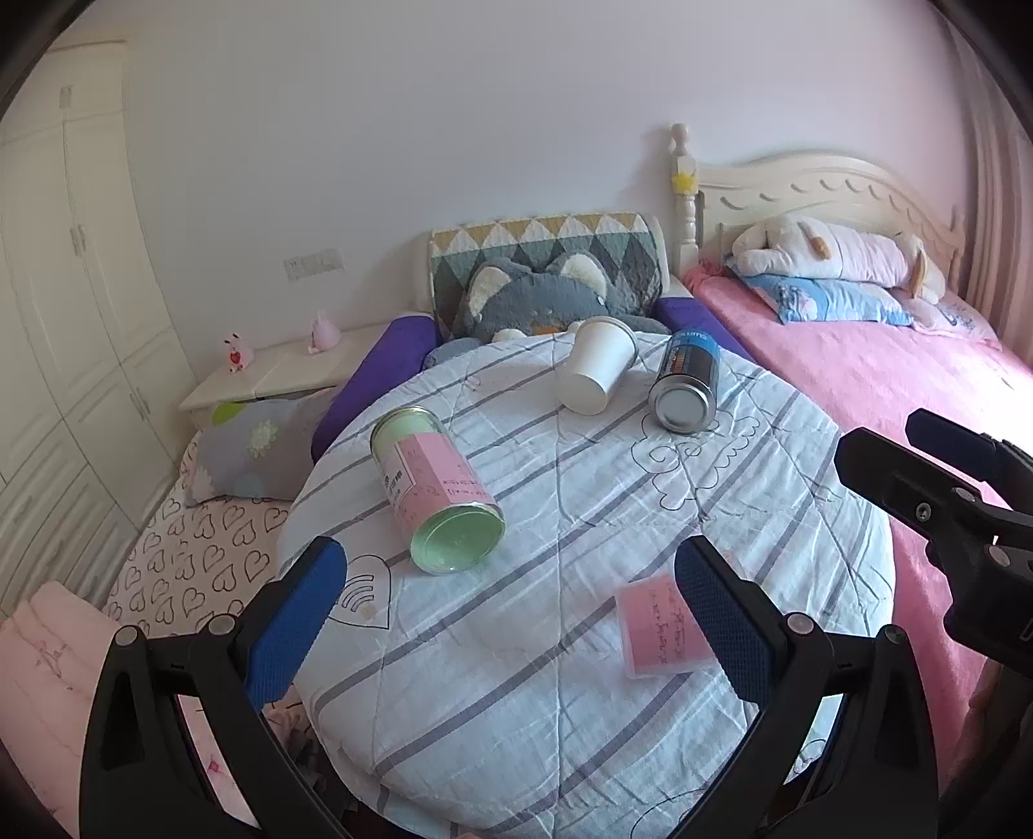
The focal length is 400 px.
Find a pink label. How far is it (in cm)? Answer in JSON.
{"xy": [428, 476], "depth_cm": 25.9}
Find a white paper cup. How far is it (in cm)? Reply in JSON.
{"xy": [604, 350], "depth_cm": 39.2}
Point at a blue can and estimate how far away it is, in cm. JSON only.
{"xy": [683, 394], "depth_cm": 32.9}
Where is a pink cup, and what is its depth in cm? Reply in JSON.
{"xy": [662, 636], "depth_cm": 16.5}
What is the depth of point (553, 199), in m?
1.125
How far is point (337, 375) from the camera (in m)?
1.138
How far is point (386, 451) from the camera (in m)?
0.298
